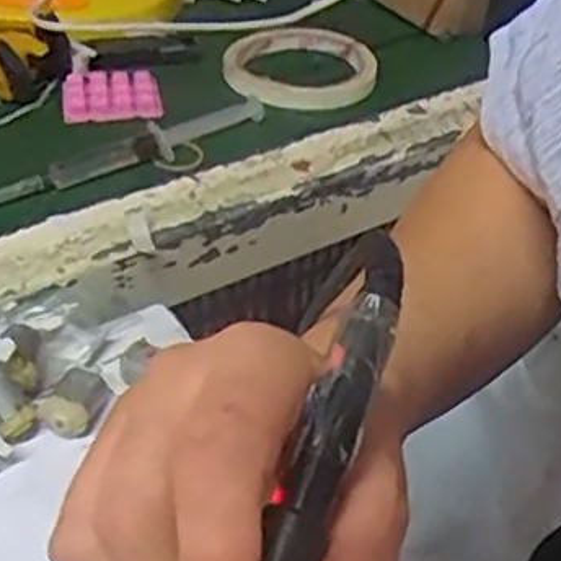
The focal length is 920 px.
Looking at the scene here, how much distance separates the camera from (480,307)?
1.277 ft

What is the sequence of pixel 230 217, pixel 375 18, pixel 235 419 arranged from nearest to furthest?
pixel 235 419, pixel 230 217, pixel 375 18

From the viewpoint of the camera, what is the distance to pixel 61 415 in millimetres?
372

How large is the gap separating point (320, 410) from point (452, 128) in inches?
14.83

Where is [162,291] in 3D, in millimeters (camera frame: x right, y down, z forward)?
(-61, 6, 479)

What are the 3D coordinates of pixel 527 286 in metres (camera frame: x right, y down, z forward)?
(0.106, 0.003, 0.395)

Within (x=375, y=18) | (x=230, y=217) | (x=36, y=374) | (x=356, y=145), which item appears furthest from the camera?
(x=375, y=18)

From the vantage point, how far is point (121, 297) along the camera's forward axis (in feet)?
1.519

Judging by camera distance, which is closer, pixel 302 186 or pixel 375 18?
pixel 302 186

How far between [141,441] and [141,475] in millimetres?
13

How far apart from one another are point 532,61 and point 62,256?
0.762 feet

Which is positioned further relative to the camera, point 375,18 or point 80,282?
point 375,18

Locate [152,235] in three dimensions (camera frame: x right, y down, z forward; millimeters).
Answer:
(-64, -22, 465)

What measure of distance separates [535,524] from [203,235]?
0.488 m

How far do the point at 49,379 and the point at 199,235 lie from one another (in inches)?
4.61

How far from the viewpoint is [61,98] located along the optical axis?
1.927 feet

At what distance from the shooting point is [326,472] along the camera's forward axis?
0.701 feet

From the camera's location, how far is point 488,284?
1.276 feet

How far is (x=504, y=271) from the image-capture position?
39.0 centimetres

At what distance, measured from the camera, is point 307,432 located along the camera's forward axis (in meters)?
0.218

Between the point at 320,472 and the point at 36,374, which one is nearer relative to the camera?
the point at 320,472

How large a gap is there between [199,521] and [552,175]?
22.3cm

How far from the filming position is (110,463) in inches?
8.42
